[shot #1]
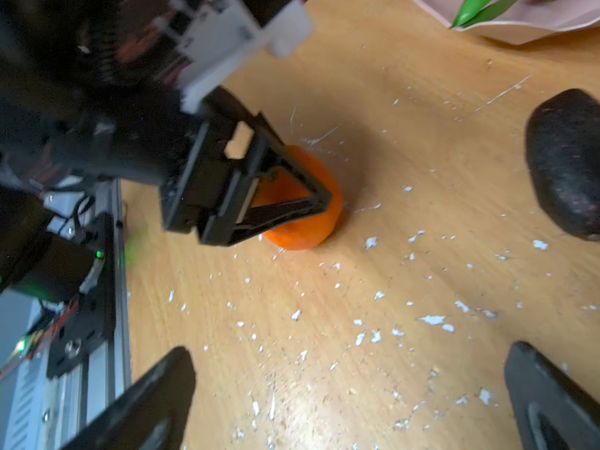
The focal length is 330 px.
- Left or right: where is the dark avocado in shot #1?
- right
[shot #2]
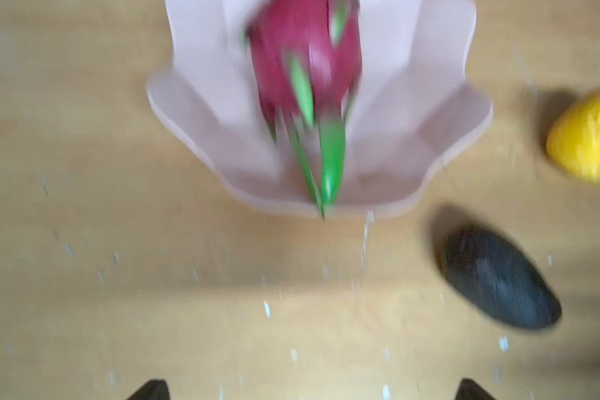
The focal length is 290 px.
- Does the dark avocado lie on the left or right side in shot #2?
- right
